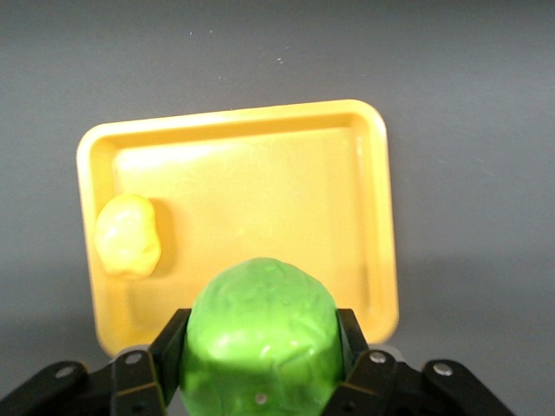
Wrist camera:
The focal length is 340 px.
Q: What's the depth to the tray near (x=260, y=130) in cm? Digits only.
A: 36.9
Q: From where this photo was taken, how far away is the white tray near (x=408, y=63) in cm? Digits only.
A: white tray not visible
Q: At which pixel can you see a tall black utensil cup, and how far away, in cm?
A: no tall black utensil cup visible
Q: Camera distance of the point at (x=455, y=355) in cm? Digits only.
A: 39.0
